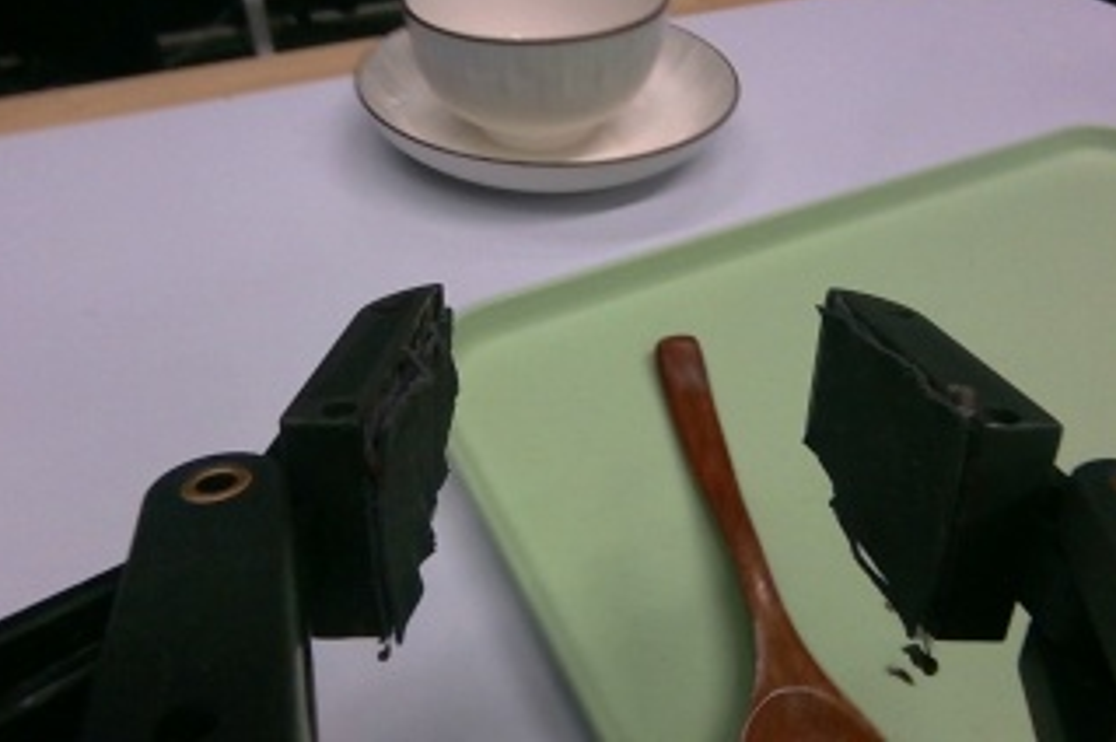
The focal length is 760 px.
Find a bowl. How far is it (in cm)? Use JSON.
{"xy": [484, 5], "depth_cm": 36.0}
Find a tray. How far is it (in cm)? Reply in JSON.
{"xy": [1100, 260], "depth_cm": 31.2}
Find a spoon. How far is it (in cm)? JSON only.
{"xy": [802, 708], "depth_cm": 16.3}
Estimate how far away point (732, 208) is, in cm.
33.8
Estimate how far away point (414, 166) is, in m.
0.36
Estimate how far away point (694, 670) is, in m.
0.18
